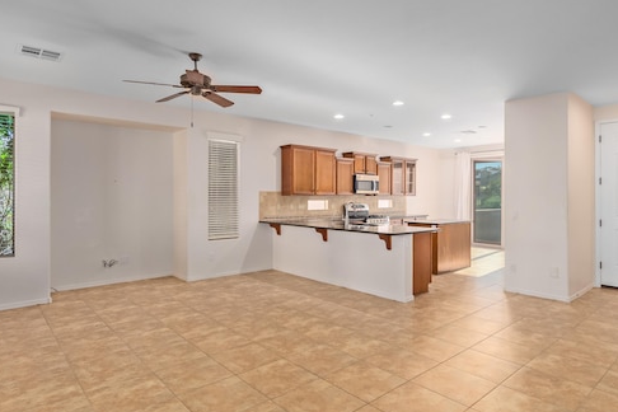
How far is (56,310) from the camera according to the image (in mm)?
4381

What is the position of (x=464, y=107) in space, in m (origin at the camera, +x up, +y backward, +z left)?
(1.46, -5.56, -2.30)

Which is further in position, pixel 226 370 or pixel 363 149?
pixel 363 149

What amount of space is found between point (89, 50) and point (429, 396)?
402 centimetres

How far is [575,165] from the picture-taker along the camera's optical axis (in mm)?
4874

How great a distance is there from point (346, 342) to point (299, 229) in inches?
121

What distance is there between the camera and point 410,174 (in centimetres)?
954

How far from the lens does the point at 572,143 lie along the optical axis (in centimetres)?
479

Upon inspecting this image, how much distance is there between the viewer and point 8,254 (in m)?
4.45

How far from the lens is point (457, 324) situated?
3901 millimetres

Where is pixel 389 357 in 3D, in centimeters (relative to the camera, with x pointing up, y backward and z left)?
(-122, -310, -65)

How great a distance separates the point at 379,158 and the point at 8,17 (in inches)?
281

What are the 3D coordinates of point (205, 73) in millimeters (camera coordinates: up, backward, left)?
(1453, -4079, 1130)

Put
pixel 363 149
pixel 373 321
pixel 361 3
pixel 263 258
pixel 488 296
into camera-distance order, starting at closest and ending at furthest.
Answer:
pixel 361 3
pixel 373 321
pixel 488 296
pixel 263 258
pixel 363 149

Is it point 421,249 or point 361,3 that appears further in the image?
point 421,249

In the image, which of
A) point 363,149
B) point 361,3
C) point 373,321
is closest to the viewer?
point 361,3

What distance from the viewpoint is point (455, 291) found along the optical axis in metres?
5.25

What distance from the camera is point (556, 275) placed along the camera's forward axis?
480cm

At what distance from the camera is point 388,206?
30.3 ft

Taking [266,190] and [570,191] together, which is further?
[266,190]

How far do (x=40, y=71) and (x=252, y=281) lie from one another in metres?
3.80

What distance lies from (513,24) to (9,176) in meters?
5.43

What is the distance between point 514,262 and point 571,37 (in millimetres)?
3040
